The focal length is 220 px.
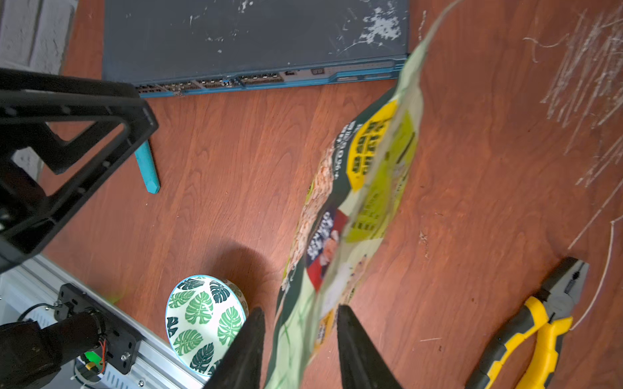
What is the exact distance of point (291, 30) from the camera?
269 millimetres

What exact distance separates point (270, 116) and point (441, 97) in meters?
0.22

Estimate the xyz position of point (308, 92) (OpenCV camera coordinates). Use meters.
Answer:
(-0.005, -0.132, 0.310)

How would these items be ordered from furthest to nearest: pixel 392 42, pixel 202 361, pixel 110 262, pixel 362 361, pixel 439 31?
pixel 110 262
pixel 202 361
pixel 439 31
pixel 392 42
pixel 362 361

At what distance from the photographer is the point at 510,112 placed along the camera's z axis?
0.849ft

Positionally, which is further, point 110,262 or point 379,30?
point 110,262

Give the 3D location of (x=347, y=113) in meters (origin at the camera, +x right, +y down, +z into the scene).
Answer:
(0.047, -0.100, 0.298)

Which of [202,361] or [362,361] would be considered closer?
[362,361]

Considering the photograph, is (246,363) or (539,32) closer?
(246,363)

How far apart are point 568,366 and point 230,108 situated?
1.633ft

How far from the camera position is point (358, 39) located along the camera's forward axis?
0.25 m

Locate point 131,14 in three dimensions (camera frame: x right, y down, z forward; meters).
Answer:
(-0.272, -0.254, 0.325)

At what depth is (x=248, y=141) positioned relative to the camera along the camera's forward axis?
0.33 metres

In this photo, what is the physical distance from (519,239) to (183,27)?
19.19 inches

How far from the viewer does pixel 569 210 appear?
0.25 m

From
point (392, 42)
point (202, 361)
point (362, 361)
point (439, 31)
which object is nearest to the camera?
point (362, 361)

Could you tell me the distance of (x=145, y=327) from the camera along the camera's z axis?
14.73 inches

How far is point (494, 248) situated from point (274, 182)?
27.7cm

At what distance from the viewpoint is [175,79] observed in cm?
30.7

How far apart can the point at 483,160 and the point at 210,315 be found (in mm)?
410

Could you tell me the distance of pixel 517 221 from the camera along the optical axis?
0.845 ft

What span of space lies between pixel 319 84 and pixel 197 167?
0.721 ft

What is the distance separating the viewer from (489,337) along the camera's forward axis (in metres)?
0.26
